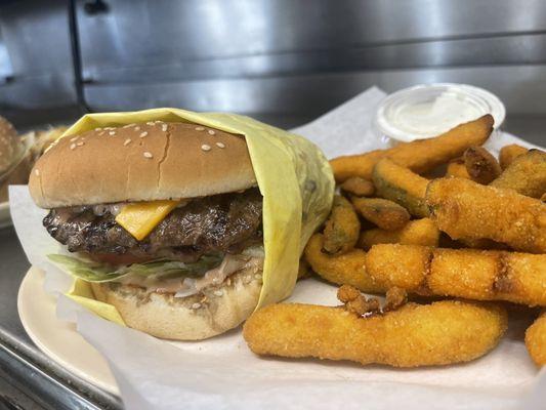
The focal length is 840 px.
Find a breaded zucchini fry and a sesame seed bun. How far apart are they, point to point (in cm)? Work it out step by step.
Breaded zucchini fry: pixel (378, 333), depth ≈ 34.5 cm
Sesame seed bun: pixel (141, 165), depth ≈ 37.4 cm
Difference across the image ≈ 12.3 cm
Depth difference = 37.4 − 34.5 = 2.9 cm
Straight-line distance = √(difference across the image² + depth difference²) = √(12.3² + 2.9²) = 12.6 cm
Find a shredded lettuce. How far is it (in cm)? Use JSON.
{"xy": [133, 269], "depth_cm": 40.0}
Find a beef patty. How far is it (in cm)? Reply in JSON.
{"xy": [170, 234], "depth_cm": 38.3}
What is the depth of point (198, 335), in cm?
39.0
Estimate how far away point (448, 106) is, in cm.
52.9
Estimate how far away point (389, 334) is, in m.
0.344
